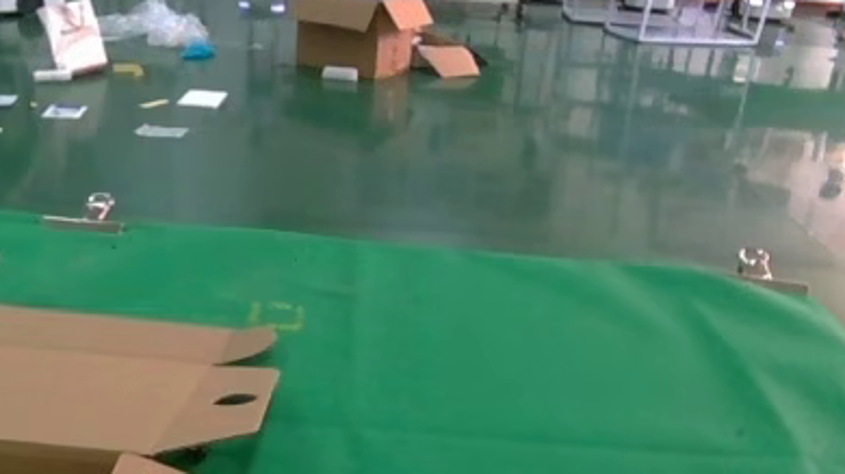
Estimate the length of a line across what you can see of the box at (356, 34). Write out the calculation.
Physical span ≈ 57.9 cm
Opposite edges: (297, 29), (415, 39)
Span in pixels = √((415 - 297)² + (39 - 29)²) = 118 px
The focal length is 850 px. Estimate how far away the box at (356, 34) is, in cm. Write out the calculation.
Distance = focal length · physical span / span in pixels = 850 · 57.9 / 118 = 417.1 cm
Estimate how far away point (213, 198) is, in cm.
270.7
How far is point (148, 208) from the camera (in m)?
2.605
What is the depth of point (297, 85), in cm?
383.8
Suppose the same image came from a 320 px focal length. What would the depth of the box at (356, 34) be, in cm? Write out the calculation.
Distance = focal length · physical span / span in pixels = 320 · 57.9 / 118 = 157.0 cm
